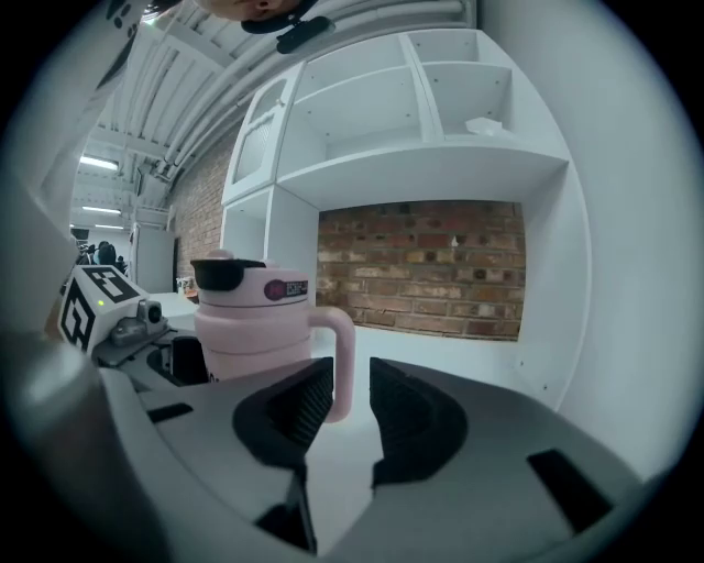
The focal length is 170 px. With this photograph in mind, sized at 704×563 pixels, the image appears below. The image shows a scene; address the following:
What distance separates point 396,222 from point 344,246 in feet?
0.693

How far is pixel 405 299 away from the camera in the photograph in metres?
0.551

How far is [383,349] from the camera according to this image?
49.2 centimetres

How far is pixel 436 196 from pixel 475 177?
0.132 m

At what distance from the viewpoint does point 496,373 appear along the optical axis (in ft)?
1.116

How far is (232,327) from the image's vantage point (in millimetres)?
73

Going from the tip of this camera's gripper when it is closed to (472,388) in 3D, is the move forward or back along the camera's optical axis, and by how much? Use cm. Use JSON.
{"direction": "back", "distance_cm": 5.2}

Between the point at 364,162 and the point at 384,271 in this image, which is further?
the point at 384,271

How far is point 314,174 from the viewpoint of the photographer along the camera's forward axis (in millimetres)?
347

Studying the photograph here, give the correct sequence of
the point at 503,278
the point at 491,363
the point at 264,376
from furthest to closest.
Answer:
1. the point at 503,278
2. the point at 491,363
3. the point at 264,376

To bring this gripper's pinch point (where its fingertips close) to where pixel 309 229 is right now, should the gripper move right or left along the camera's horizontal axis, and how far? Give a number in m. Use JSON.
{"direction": "left", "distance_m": 0.139}

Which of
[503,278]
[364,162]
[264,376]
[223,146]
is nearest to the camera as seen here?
[264,376]

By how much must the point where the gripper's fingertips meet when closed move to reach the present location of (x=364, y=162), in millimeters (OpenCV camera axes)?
(31, -292, 193)

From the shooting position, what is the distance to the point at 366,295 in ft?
1.983

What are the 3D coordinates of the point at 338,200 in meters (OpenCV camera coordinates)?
(-0.046, -0.248, 0.497)

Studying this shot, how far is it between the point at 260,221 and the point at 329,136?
44.1 centimetres

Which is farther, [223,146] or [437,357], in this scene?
[223,146]

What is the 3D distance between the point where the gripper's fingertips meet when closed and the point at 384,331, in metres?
0.440

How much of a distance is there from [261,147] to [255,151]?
0.099 ft

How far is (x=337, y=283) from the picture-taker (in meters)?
0.649

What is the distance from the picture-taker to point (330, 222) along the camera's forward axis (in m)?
0.653

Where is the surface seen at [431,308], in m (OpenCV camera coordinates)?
(0.261, 0.097, 0.518)

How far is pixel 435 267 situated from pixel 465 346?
0.261 meters

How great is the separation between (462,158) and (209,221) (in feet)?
5.512

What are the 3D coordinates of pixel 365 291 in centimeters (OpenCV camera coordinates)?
(4.7, 4.7, 60.5)

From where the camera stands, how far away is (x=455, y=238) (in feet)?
1.579
